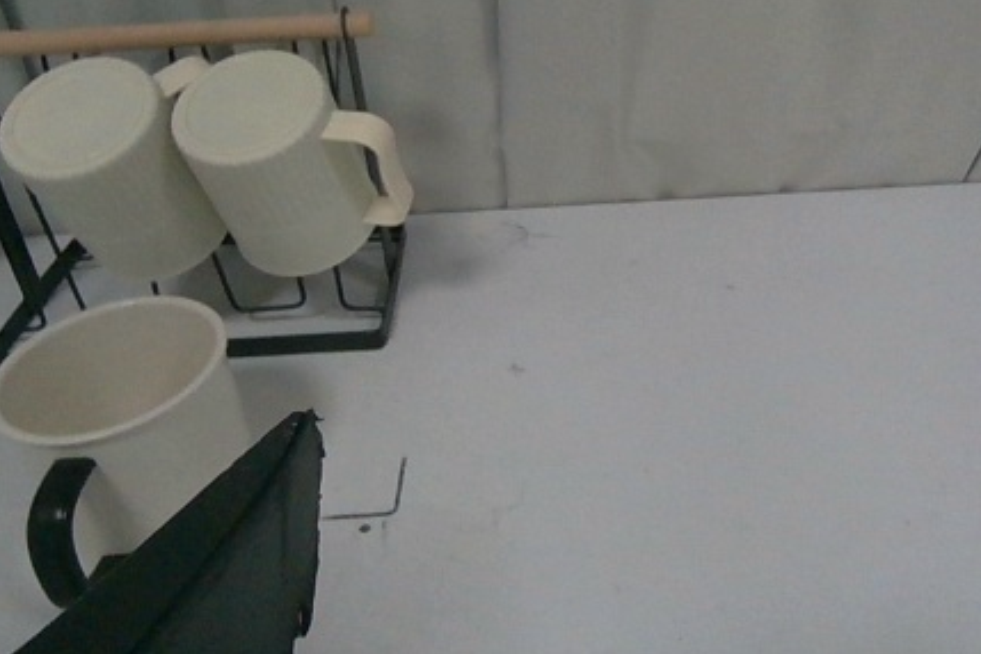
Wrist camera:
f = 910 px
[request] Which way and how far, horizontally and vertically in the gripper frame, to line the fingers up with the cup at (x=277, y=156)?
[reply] The alignment correction needed for the cup at (x=277, y=156) in the end effector's frame is 5.9 inches left and 4.6 inches down.
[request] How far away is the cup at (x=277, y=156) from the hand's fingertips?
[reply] The fingertips are 13.9 inches from the cup at (x=277, y=156).
